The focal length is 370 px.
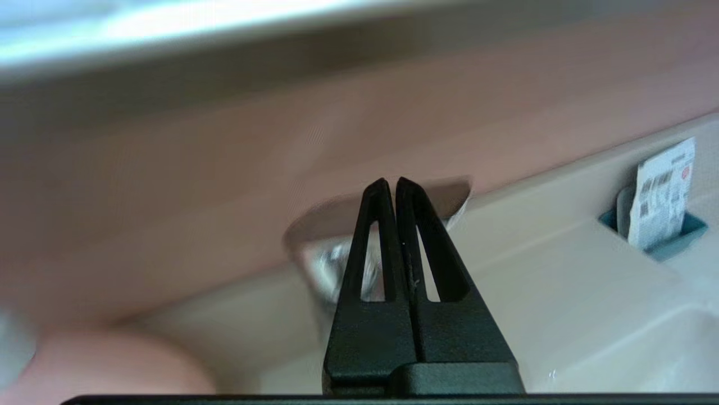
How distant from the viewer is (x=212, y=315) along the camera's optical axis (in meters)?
0.26

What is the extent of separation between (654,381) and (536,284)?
0.12 metres

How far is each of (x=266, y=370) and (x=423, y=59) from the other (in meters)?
0.26

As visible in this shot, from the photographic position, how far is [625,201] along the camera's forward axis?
0.38 metres

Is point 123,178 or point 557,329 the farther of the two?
point 557,329

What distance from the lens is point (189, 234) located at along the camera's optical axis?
228 millimetres

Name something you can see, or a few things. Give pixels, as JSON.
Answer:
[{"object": "faucet lever", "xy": [382, 210]}]

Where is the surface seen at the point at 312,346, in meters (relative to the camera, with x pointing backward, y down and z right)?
(-0.303, 0.114, -0.036)

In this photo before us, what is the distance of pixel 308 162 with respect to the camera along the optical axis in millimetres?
236

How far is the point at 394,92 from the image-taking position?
23.3cm

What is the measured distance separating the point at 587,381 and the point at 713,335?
0.12 m

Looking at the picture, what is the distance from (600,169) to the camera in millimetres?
353

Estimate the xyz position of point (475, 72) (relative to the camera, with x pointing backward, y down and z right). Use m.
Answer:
(-0.250, -0.092, 0.081)

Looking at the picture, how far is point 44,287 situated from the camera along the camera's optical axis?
0.685ft

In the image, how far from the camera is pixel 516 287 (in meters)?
0.34

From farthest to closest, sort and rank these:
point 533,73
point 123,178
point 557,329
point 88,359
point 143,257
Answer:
point 557,329, point 533,73, point 143,257, point 123,178, point 88,359

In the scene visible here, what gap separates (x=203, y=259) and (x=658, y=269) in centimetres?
39.4

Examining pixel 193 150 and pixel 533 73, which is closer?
pixel 193 150
